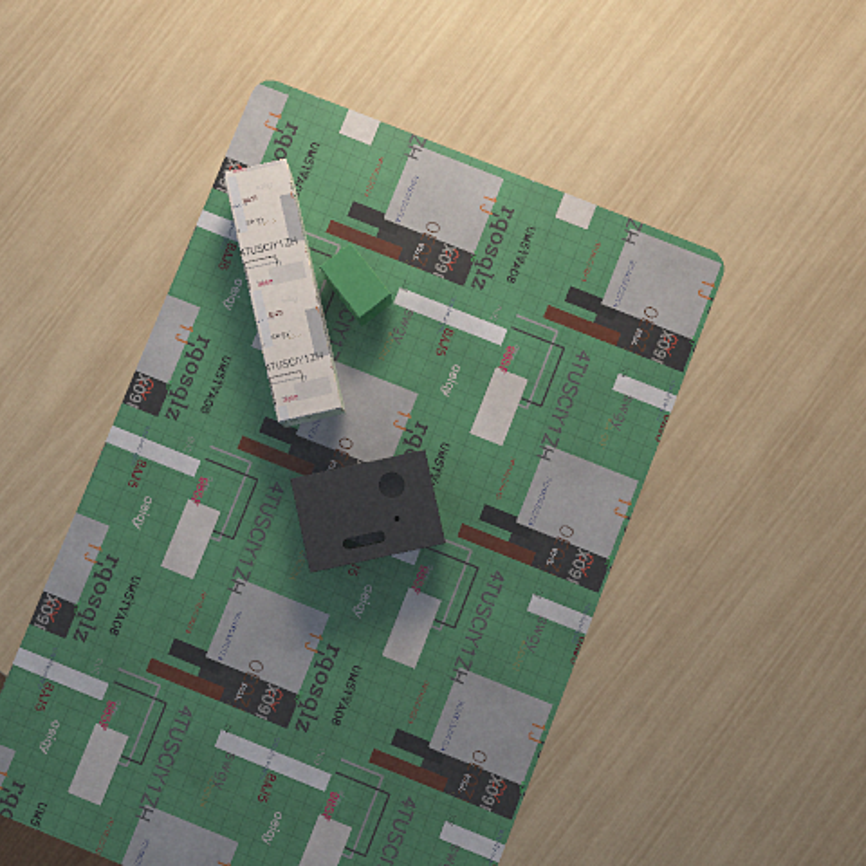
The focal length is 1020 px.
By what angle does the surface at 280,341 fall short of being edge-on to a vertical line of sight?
~90 degrees
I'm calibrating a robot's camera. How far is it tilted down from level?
~86 degrees
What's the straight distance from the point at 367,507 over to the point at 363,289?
~18 cm
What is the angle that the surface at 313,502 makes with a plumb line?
~90 degrees
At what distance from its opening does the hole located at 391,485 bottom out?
~1 cm
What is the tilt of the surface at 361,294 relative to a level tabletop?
~0 degrees
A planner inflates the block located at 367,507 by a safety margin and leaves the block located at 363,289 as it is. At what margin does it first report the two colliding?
~12 cm
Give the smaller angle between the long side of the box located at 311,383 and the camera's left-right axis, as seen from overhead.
~77 degrees
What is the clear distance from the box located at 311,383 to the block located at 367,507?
~5 cm
